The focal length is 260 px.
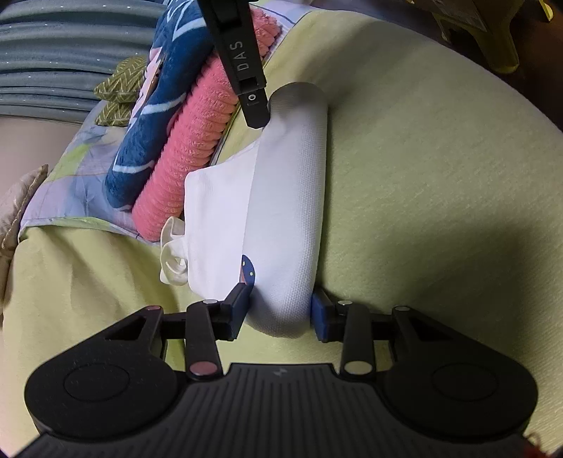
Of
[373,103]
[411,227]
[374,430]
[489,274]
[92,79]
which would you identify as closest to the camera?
[374,430]

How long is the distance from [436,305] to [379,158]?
84 mm

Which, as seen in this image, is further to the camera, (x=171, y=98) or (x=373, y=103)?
(x=171, y=98)

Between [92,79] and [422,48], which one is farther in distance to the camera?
[92,79]

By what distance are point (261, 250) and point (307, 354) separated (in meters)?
0.076

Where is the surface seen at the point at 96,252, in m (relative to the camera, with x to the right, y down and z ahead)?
(-0.387, 0.043, 0.446)

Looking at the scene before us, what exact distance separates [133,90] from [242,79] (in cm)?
75.1

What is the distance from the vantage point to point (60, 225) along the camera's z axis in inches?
16.36

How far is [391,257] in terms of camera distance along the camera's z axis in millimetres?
121

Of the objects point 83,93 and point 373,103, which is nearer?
point 373,103

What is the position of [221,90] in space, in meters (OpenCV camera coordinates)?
(-0.085, -0.196, 0.321)

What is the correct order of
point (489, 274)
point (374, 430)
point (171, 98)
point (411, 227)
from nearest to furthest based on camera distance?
point (374, 430) < point (489, 274) < point (411, 227) < point (171, 98)

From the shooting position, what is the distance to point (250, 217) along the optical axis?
16.5 cm

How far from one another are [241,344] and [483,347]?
0.740 ft

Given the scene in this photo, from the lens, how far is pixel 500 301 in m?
0.074

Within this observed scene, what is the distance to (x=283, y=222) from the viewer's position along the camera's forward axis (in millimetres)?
149

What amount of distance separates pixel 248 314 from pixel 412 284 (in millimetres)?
91

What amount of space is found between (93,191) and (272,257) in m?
0.582

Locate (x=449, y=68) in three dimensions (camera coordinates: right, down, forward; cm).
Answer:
(9.4, -9.3, 10.6)

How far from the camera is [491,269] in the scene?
0.079m

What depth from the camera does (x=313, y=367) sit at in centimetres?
6.3

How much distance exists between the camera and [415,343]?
0.067 metres

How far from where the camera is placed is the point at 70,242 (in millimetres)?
429
